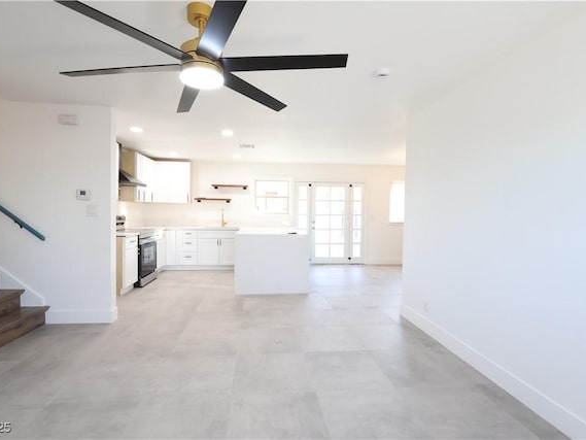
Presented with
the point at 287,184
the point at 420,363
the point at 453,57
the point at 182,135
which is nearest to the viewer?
the point at 453,57

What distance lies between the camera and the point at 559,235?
179 cm

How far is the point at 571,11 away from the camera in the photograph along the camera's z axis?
5.51ft

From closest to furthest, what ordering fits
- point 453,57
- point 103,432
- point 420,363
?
point 103,432 < point 453,57 < point 420,363

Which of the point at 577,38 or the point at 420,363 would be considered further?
the point at 420,363

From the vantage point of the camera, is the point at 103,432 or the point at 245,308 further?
the point at 245,308

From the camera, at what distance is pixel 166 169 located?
19.9ft

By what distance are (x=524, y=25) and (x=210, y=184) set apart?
5.82 m

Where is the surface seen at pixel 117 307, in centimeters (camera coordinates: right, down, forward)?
(-227, 113, 368)

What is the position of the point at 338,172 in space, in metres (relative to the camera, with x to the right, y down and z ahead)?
(1.07, -1.14, 7.04)

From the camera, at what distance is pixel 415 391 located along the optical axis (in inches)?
83.3

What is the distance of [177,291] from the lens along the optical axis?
4.53 meters

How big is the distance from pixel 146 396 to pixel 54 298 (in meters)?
2.06

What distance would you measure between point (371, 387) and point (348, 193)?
5330 mm

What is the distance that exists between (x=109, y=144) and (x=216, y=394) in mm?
2759

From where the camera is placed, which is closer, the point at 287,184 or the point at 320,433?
the point at 320,433

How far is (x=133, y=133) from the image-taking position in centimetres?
416

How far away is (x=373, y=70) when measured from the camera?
2.29m

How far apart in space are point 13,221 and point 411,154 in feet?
14.5

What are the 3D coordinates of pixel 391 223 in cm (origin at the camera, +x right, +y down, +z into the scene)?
(240, 7, 722)

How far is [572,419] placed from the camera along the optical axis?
1727 millimetres

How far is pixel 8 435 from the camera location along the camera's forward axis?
158 centimetres

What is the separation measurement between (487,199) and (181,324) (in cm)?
320
